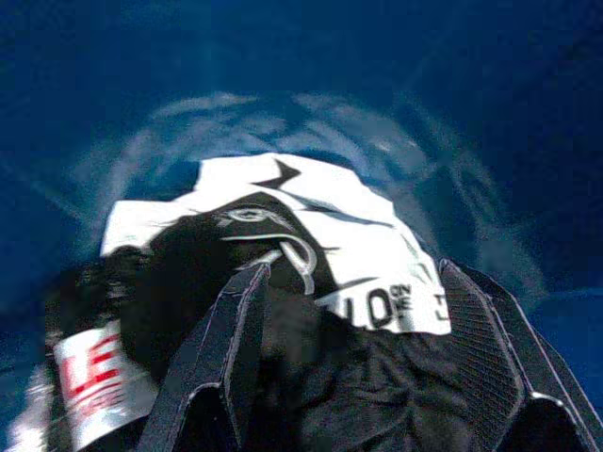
The Euclidean distance from the spot at pixel (159, 426) to the black cloth near (311, 368) measures 3.5 inches.
The straight-line distance between the spot at pixel (480, 334) and the spot at pixel (528, 408) is 0.8 inches.
Comparing the spot at pixel (480, 334) with the black cloth near (311, 368), the object at greater depth is the black cloth near (311, 368).
The estimated distance from the spot at pixel (320, 355) to the spot at pixel (499, 425) is 3.2 inches.
Comparing how far the spot at pixel (320, 355) and the spot at pixel (170, 394) are from the camera, the farther is the spot at pixel (320, 355).
The actual distance between the spot at pixel (170, 394) and the spot at pixel (272, 215) is close to 5.9 inches.
The camera is separated from the spot at pixel (159, 426) by 2.5 inches.
The distance from the camera to the spot at pixel (272, 215) comes out to 8.4 inches.
